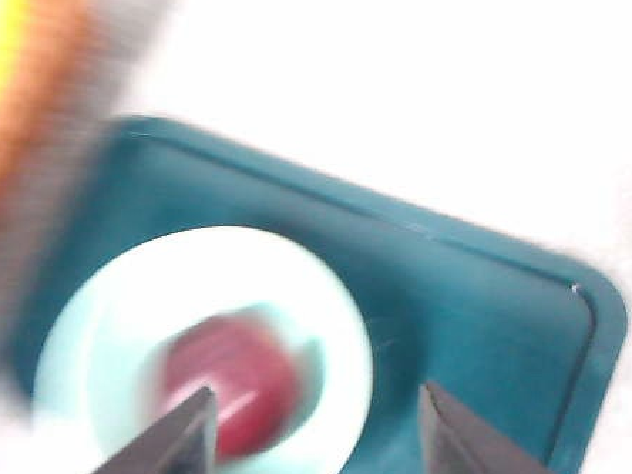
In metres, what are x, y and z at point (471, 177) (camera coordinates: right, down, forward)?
(0.075, -0.029, 0.308)

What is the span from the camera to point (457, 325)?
286mm

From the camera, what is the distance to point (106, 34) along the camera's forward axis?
368mm

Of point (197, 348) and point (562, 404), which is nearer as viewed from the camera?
point (197, 348)

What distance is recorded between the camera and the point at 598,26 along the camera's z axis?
0.32m

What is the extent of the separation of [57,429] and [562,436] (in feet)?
0.76

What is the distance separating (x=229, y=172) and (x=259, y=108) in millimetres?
39

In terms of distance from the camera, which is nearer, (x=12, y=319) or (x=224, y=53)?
(x=12, y=319)

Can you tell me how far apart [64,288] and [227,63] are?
146 millimetres

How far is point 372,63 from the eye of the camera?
1.100 ft

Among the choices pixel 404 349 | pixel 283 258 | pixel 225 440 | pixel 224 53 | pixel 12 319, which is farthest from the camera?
pixel 224 53

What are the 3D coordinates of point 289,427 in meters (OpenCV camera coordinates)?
(-0.011, 0.078, 0.260)

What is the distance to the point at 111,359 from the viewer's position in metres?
0.27

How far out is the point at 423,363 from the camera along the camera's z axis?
28.4 cm

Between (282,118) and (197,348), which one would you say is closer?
(197,348)

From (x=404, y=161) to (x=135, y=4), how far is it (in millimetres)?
184

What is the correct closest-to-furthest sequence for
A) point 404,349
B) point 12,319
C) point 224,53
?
point 404,349 < point 12,319 < point 224,53

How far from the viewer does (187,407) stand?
0.11m

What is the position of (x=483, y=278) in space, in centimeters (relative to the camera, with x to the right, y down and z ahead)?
(7.6, 1.9, 29.0)

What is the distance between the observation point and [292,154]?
32.7cm

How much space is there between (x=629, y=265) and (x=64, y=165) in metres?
0.29

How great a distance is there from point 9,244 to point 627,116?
31.6cm

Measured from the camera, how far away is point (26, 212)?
1.134ft
